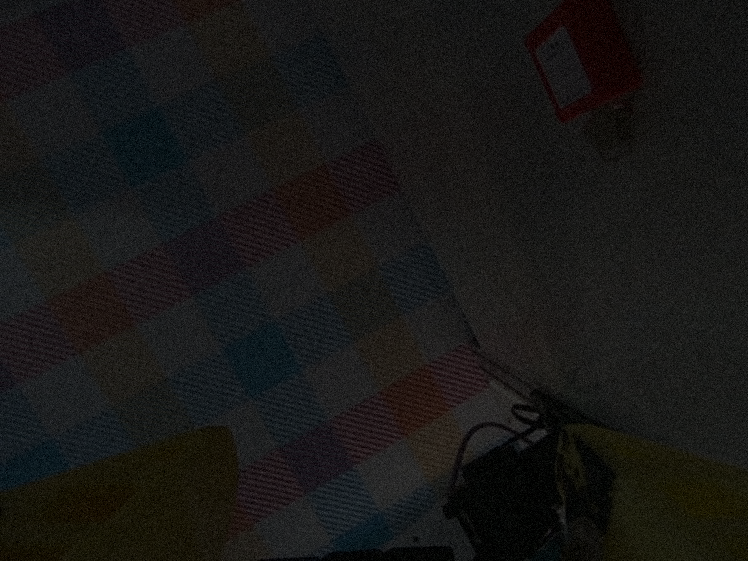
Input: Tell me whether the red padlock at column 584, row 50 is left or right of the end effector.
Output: right
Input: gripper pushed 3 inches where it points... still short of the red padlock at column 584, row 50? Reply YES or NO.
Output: YES
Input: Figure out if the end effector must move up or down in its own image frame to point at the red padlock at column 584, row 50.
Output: up
